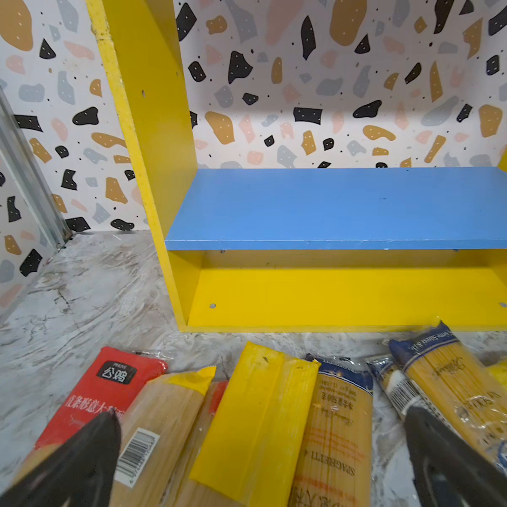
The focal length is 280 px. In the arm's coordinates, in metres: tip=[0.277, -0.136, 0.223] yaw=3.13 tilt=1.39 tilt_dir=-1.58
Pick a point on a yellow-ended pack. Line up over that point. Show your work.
Yellow-ended pack: pixel (254, 422)
Where the gripper would land: below the picture
Offset right in the picture ~ -0.003 m
Offset up in the picture ~ 0.084 m
Picture right, in the arm's axes = (cos(yaw), sin(yaw)) = (cos(3.13), sin(3.13)) = (-1.000, 0.012)
Picture up, in the arm's axes = (-sin(yaw), cos(yaw)) = (-0.012, -1.000)
Move = offset right * picture right + offset up * picture up = -0.003 * (-1.000, 0.012) + 0.084 * (-0.012, -1.000) = (0.002, -0.084) m
Target = tip + move = (0.277, -0.136) + (0.002, -0.084) = (0.279, -0.220) m
Length of the move = sqrt(0.002**2 + (-0.084)**2) = 0.084 m
Lined up before moving (within 0.02 m)? 0.084 >= 0.02, so no
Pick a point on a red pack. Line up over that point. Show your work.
Red pack: pixel (110, 386)
Where the gripper would land: below the picture
Offset right in the picture ~ -0.161 m
Offset up in the picture ~ 0.131 m
Picture right, in the arm's axes = (cos(yaw), sin(yaw)) = (cos(3.13), sin(3.13)) = (-1.000, 0.012)
Picture up, in the arm's axes = (-sin(yaw), cos(yaw)) = (-0.012, -1.000)
Move = offset right * picture right + offset up * picture up = -0.161 * (-1.000, 0.012) + 0.131 * (-0.012, -1.000) = (0.159, -0.133) m
Target = tip + move = (0.277, -0.136) + (0.159, -0.133) = (0.436, -0.269) m
Length of the move = sqrt(0.159**2 + (-0.133)**2) = 0.207 m
Lined up before moving (within 0.02 m)? 0.207 >= 0.02, so no
